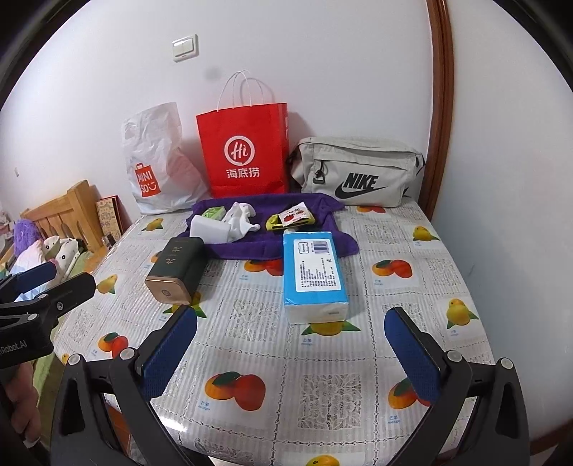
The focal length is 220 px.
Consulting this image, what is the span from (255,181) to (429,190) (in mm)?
596

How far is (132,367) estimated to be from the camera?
0.187ft

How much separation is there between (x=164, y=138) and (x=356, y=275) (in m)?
0.57

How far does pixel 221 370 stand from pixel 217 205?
0.44m

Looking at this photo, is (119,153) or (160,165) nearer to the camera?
(160,165)

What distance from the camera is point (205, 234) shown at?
417mm

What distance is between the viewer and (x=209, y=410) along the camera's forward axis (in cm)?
21.2

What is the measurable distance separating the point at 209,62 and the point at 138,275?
2.094ft

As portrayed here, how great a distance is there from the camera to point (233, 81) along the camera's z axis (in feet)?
1.70

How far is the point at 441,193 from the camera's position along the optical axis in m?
0.62

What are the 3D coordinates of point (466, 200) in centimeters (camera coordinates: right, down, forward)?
(51.6, -12.7, 49.1)

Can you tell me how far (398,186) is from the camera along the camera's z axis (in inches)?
21.65

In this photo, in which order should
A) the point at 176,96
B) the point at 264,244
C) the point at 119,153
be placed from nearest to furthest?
1. the point at 264,244
2. the point at 176,96
3. the point at 119,153

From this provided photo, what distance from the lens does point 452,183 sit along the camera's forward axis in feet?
1.81

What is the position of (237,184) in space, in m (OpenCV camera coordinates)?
(-0.154, -0.170, 0.607)

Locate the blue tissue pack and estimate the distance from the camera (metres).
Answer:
[315,272], 0.328 metres

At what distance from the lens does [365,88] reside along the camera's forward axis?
518 mm

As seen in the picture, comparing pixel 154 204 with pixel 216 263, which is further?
pixel 154 204
